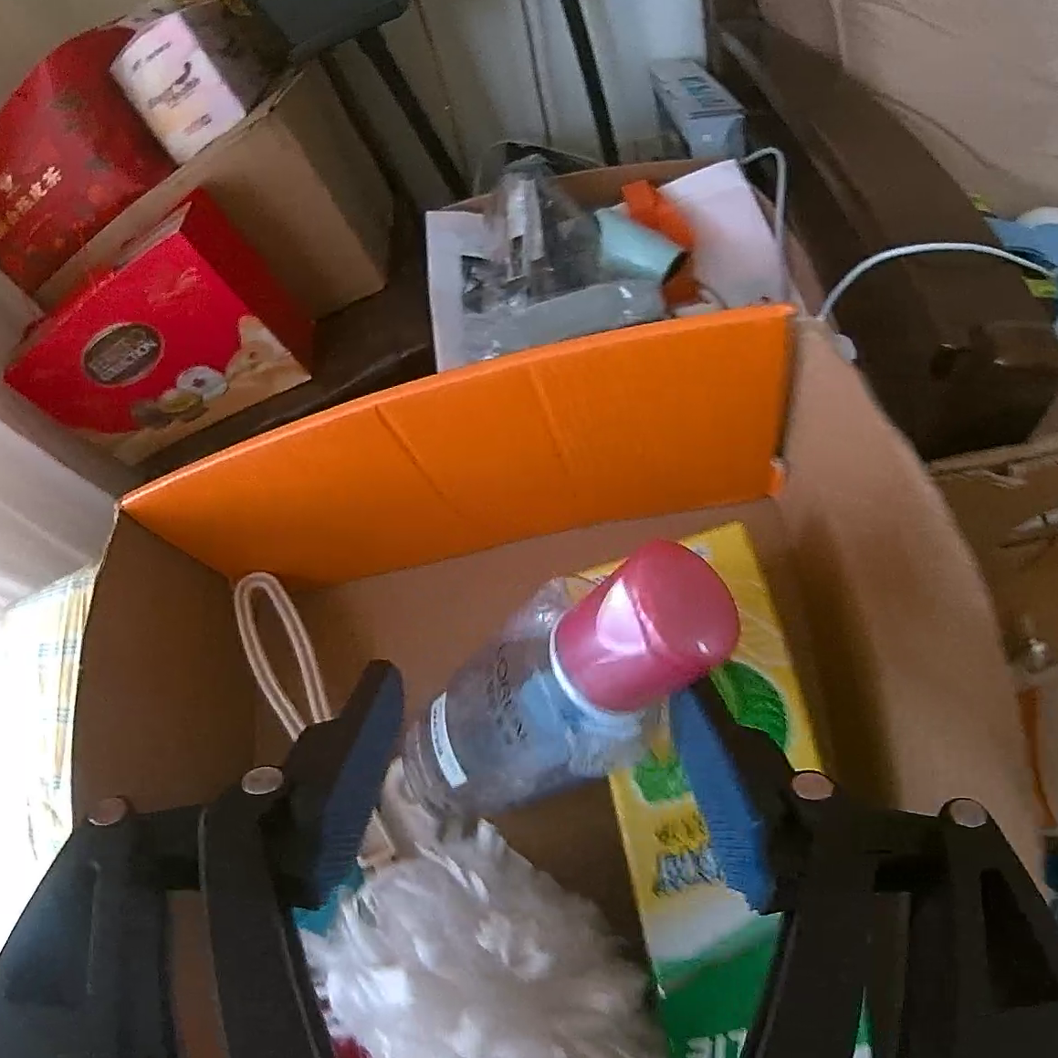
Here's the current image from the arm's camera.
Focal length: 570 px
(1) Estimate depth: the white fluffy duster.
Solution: 3.7 in
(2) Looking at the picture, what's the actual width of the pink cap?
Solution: 1.0 in
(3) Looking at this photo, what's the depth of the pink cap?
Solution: 3.7 in
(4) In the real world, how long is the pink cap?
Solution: 1.4 in
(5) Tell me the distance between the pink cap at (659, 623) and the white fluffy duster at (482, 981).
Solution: 3.5 in
